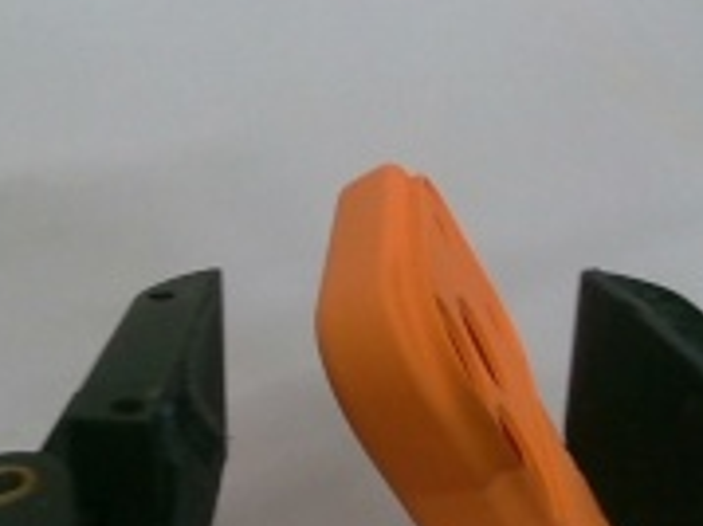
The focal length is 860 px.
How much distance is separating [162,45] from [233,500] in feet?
0.444

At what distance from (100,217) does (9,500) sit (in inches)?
6.22

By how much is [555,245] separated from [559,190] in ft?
0.085

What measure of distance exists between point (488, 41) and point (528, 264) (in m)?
0.097

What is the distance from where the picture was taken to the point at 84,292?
0.678 ft

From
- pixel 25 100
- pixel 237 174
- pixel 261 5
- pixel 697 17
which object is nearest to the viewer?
pixel 25 100

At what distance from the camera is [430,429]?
0.104 m

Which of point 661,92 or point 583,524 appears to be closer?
point 583,524

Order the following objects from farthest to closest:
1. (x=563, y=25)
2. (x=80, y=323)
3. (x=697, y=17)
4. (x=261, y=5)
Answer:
1. (x=697, y=17)
2. (x=563, y=25)
3. (x=261, y=5)
4. (x=80, y=323)

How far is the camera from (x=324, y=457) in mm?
219

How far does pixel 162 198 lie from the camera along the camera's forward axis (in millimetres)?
231

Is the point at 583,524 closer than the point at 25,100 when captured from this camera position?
Yes

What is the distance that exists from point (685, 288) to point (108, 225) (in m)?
0.221

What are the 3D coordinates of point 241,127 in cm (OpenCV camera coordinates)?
(-3.3, -4.0, 25.5)

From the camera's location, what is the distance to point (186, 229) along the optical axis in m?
0.230

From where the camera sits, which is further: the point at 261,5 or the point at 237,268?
the point at 261,5

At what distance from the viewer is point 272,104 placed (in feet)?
0.874

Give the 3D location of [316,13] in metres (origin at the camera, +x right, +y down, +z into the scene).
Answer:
(-0.012, -0.084, 0.295)

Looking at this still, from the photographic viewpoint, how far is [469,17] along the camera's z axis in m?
0.338

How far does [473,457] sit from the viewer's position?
0.106 m

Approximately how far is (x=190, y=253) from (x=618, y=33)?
249 mm

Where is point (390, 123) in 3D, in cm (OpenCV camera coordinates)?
(1.3, -4.6, 28.9)

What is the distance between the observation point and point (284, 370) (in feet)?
0.739
